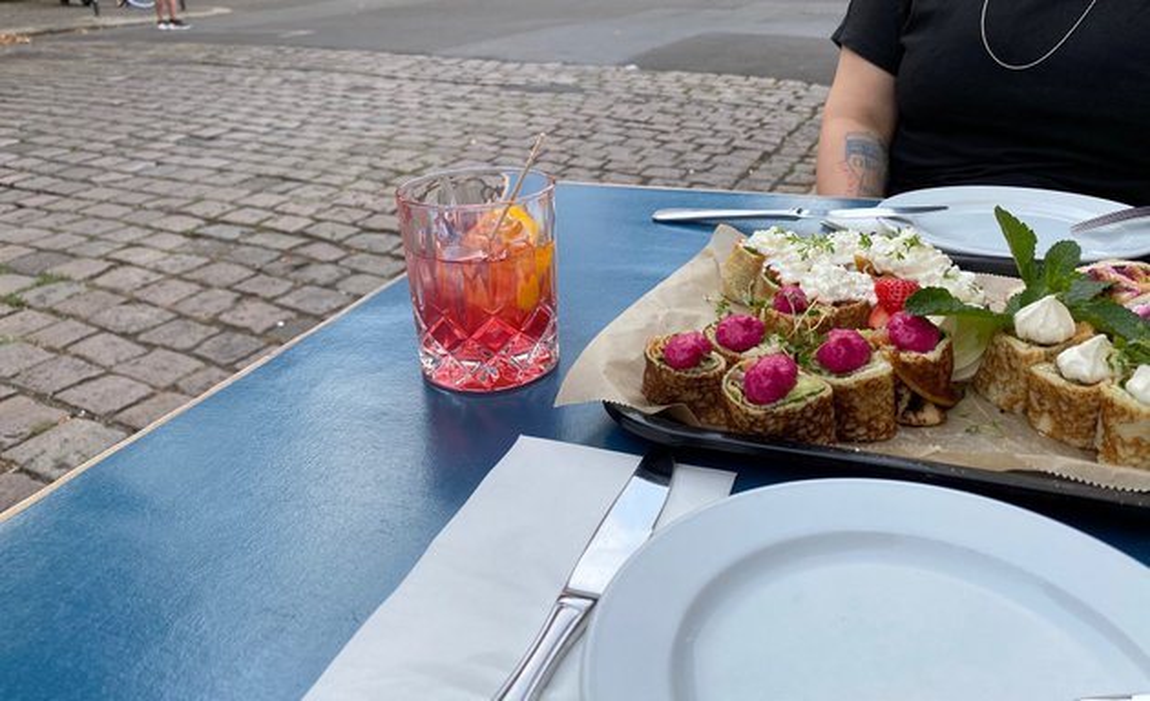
Operator: Estimate the distance from the camera to the drinking glass rim. Answer in a sentence.
Robot: The drinking glass rim is at a depth of 74.8 cm.
Operator: Estimate the distance from the camera to the silver knife located at (794, 212). Answer in a sentence.
Robot: The silver knife located at (794, 212) is at a depth of 89.1 cm.
Operator: Estimate the distance from the camera to the red cocktail drink. Answer in a sentence.
Robot: The red cocktail drink is at a depth of 69.4 cm.
Operator: Estimate the distance from the camera to pixel (318, 471). Tell me briefly.
Robot: Pixel (318, 471) is at a depth of 63.5 cm.
Operator: Estimate the distance from the camera to pixel (261, 442). Tell me briefly.
Robot: Pixel (261, 442) is at a depth of 65.4 cm.
